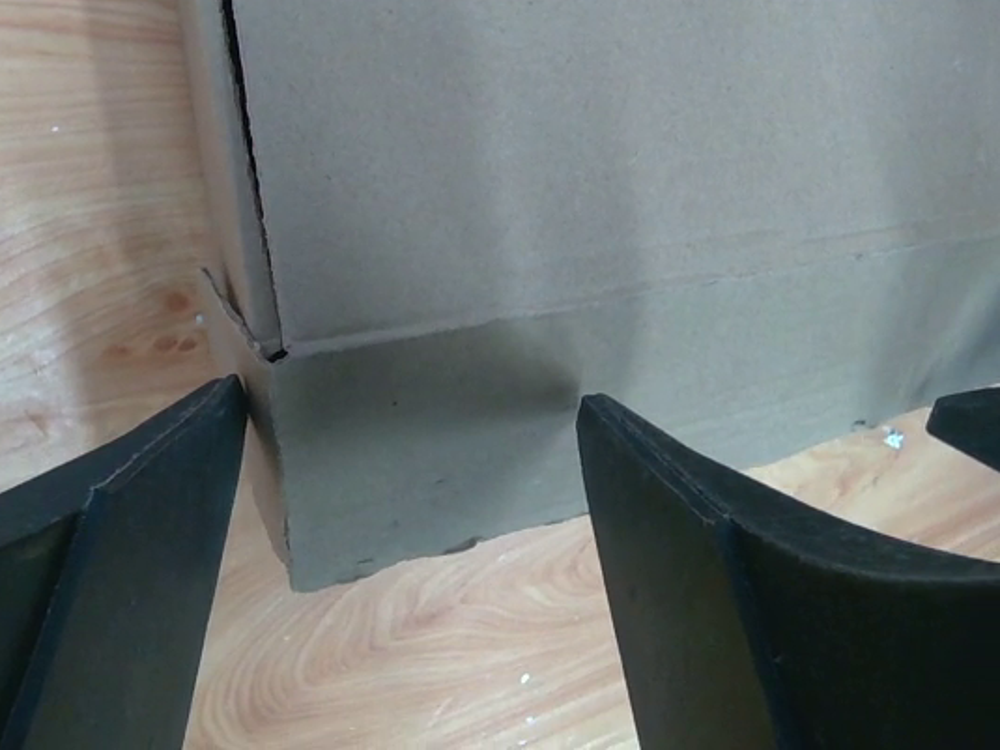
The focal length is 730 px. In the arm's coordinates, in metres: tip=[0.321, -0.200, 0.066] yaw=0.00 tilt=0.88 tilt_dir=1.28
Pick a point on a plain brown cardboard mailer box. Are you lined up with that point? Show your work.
Plain brown cardboard mailer box: at (636, 128)
Where the gripper would land if lowered straight down: (409, 398)
Offset right in the picture ≈ 0.042 m
Offset up in the picture ≈ 0.056 m
Picture right, in the arm's axes = (cos(yaw), sin(yaw)) = (cos(0.00), sin(0.00)) = (1.000, 0.000)
Picture up, in the arm's axes = (-sin(yaw), cos(yaw)) = (0.000, 1.000)
Move = offset right × picture right + offset up × picture up = 0.042 × (1.000, 0.000) + 0.056 × (0.000, 1.000) = (0.042, 0.056) m
Target = tip + move = (0.321, -0.200) + (0.042, 0.056) = (0.363, -0.144) m
Distance to move = √(0.042² + 0.056²) = 0.070 m
Lined up (within 0.02 m)? 0.070 ≥ 0.02, so no
